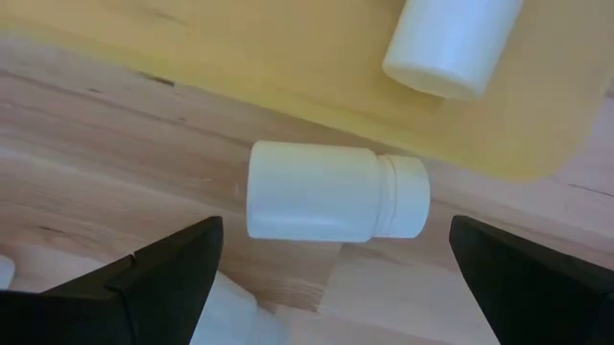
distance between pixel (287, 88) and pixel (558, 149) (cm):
14.4
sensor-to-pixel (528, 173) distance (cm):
16.3
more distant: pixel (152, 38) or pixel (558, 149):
pixel (558, 149)
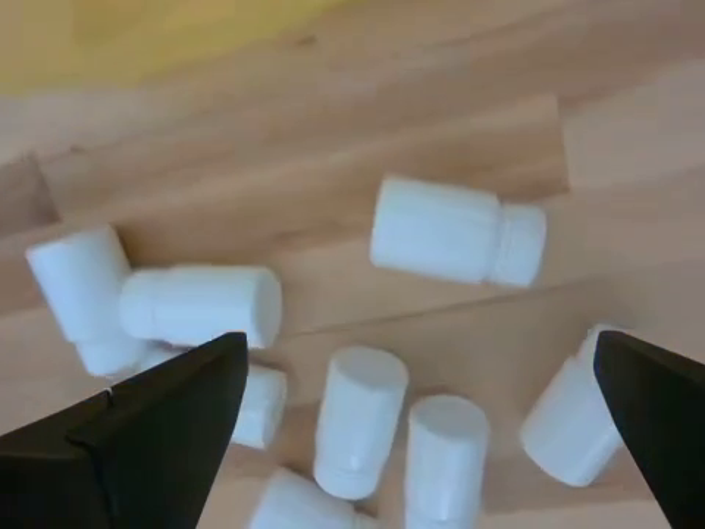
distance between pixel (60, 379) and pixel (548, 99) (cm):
31.7
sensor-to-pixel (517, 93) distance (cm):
20.8
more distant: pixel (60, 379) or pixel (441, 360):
pixel (60, 379)
